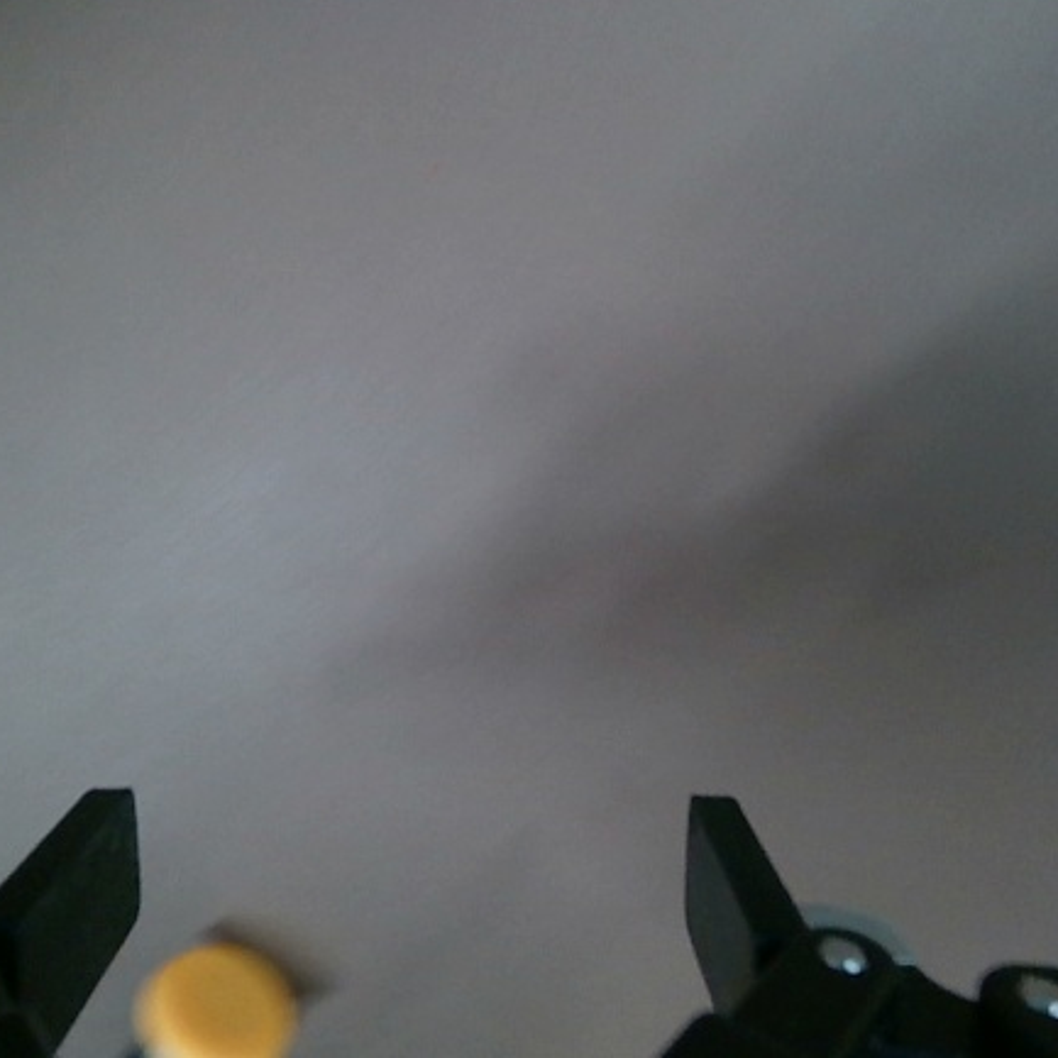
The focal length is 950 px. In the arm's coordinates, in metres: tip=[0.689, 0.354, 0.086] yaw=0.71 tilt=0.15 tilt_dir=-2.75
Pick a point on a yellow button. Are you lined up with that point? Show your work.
Yellow button: pixel (218, 1003)
Spot straight below the gripper: (484, 678)
Error right in the image ~ -0.070 m
Error up in the image ~ -0.085 m
Image right, in the arm's axes = (cos(yaw), sin(yaw)) = (cos(0.71), sin(0.71)) = (0.758, 0.652)
Image up, in the arm's axes = (-sin(yaw), cos(yaw)) = (-0.652, 0.758)
Move = error right * image right + error up * image up = -0.070 * (0.758, 0.652) + (-0.085) * (-0.652, 0.758) = (0.002, -0.110) m
New position = tip + move = (0.689, 0.354) + (0.002, -0.110) = (0.691, 0.244) m
Length of the move = sqrt(0.002**2 + (-0.110)**2) = 0.110 m
Lined up (within 0.02 m)? 0.110 >= 0.02, so no
